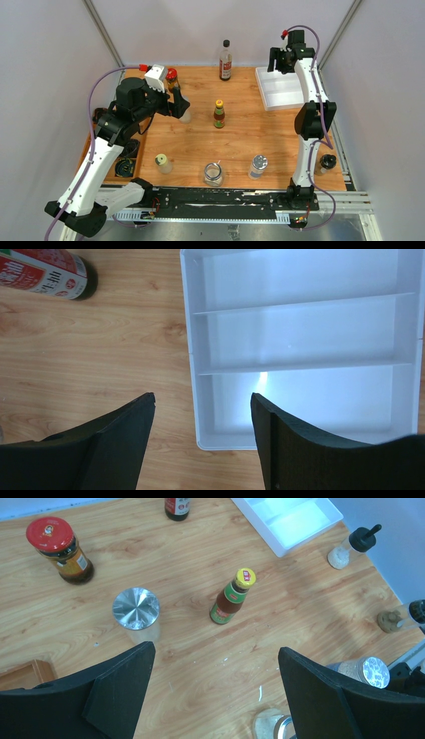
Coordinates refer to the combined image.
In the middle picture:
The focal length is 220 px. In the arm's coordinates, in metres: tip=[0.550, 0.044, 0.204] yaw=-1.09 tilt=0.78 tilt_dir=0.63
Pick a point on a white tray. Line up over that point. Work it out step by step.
White tray: pixel (300, 334)
Spot straight below the gripper: (223, 371)
Offset right in the picture ≈ 0.105 m
Offset up in the picture ≈ 0.052 m
Picture right, in the arm's axes = (cos(yaw), sin(yaw)) = (cos(-1.09), sin(-1.09)) = (0.462, -0.887)
Picture up, in the arm's axes = (-sin(yaw), cos(yaw)) = (0.887, 0.462)
Move = offset right × picture right + offset up × picture up = 0.105 × (0.462, -0.887) + 0.052 × (0.887, 0.462) = (0.095, -0.069) m
Goal = tip + move = (0.550, 0.044) + (0.095, -0.069) = (0.645, -0.025) m
Distance to move = √(0.095² + (-0.069)²) = 0.117 m
Lined up before moving (within 0.02 m)? 0.117 ≥ 0.02, so no
